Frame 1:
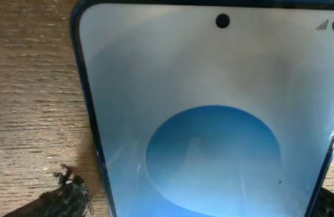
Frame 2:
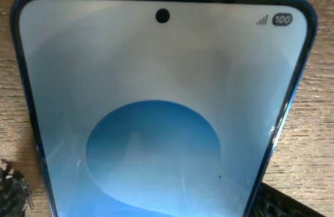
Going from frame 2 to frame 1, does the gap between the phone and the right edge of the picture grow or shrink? Shrink.
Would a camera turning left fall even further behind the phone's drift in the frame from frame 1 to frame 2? No.
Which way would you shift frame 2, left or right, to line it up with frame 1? Right.
